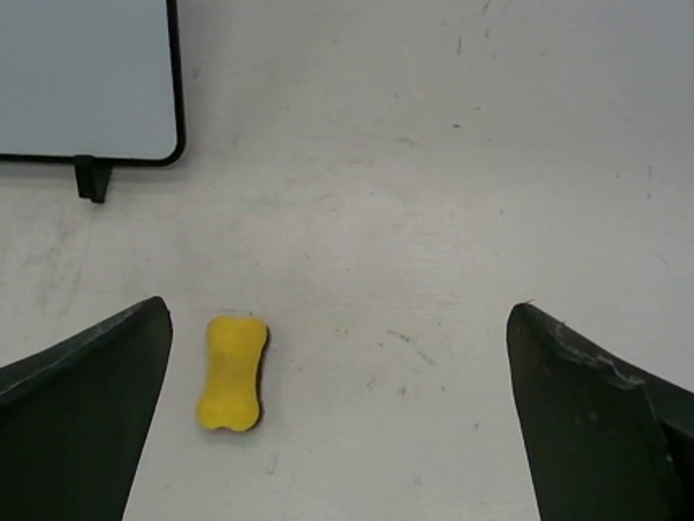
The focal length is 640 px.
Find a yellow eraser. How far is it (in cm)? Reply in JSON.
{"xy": [227, 403], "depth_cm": 40.0}
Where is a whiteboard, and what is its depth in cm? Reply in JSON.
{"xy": [12, 7], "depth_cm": 40.9}
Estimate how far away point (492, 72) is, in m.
0.485
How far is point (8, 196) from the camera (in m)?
0.469
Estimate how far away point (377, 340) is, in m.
0.425
